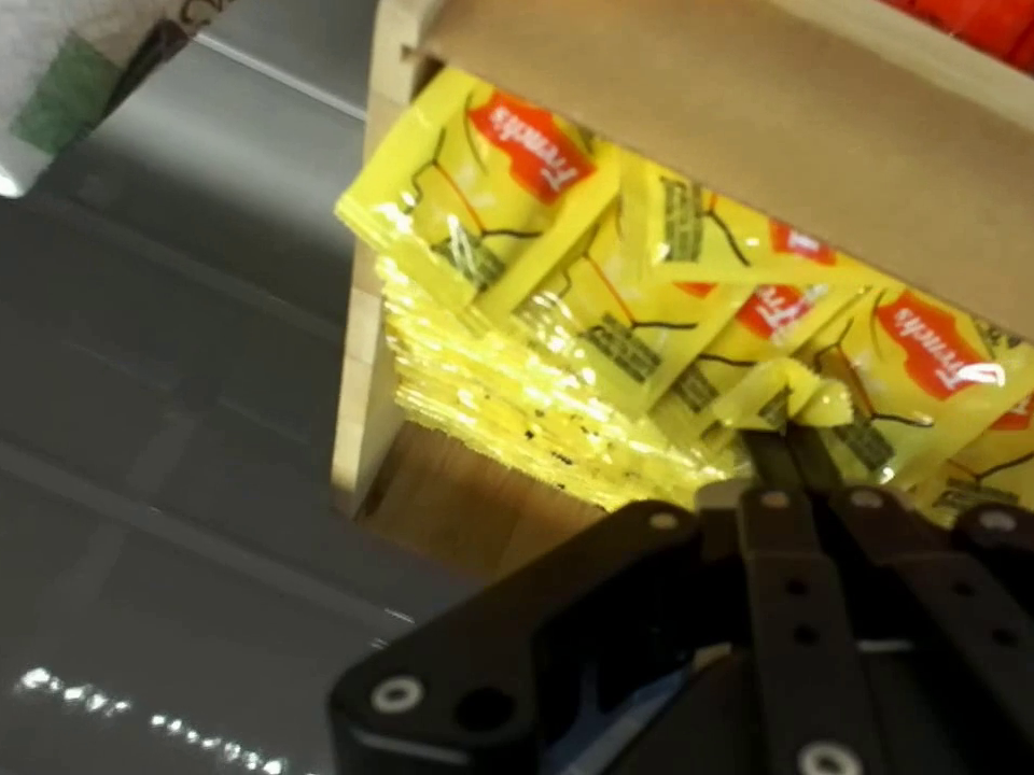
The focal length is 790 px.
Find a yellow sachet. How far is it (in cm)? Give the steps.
Location: (935, 369)
Opposite edges: (859, 304), (970, 441)
Size in the image = √((970 − 859)² + (441 − 304)²) = 176 px
Actual size ≈ 3.6 cm
Depth = focal length × actual size / size in the image = 790 × 3.6 / 176 = 16.2 cm
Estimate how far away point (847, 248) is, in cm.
14.2
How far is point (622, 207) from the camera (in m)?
0.15
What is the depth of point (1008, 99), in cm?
15.1
